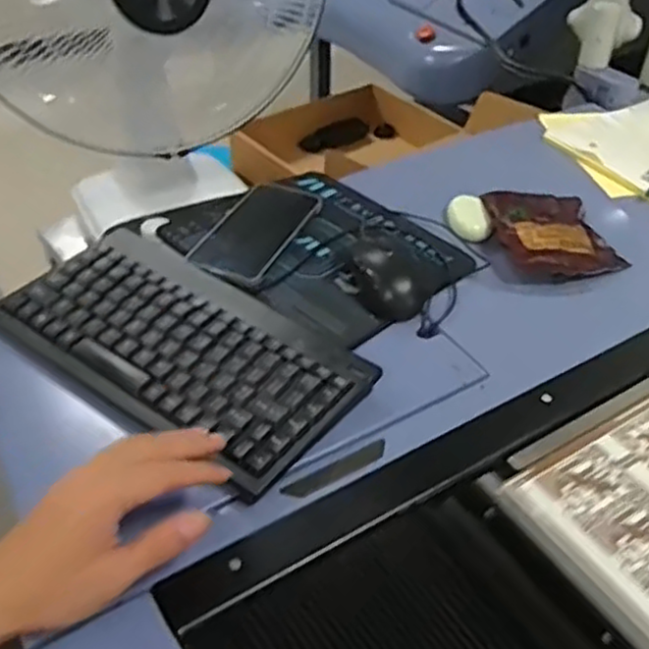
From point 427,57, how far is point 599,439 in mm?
1321

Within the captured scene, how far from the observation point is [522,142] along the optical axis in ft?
3.005

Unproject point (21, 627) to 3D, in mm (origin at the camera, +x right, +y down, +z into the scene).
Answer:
(-163, 164, 391)

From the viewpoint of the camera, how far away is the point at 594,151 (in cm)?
88.8

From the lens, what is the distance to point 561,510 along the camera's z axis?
1.590 feet

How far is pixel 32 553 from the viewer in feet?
1.287

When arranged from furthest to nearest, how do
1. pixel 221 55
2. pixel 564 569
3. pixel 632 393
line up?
pixel 221 55 → pixel 632 393 → pixel 564 569

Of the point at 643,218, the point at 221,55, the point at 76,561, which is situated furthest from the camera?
the point at 221,55

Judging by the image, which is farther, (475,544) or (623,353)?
(623,353)

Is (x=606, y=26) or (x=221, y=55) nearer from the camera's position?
(x=606, y=26)

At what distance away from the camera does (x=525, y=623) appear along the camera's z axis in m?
0.424

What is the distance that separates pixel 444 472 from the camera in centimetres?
51.2

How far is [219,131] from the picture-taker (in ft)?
3.770

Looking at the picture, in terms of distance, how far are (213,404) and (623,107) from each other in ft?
2.485

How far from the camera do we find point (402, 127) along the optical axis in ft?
5.063

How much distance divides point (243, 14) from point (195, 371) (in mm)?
741

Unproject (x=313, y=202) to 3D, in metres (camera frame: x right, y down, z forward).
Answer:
(-0.010, -0.126, 0.765)

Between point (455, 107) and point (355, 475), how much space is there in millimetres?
1389

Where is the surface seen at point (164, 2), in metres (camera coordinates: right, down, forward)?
(-0.192, -0.389, 0.922)

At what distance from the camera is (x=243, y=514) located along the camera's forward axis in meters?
0.477

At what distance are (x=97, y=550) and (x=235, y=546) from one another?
9.4cm

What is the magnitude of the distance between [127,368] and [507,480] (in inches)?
11.73

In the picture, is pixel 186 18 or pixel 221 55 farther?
pixel 221 55
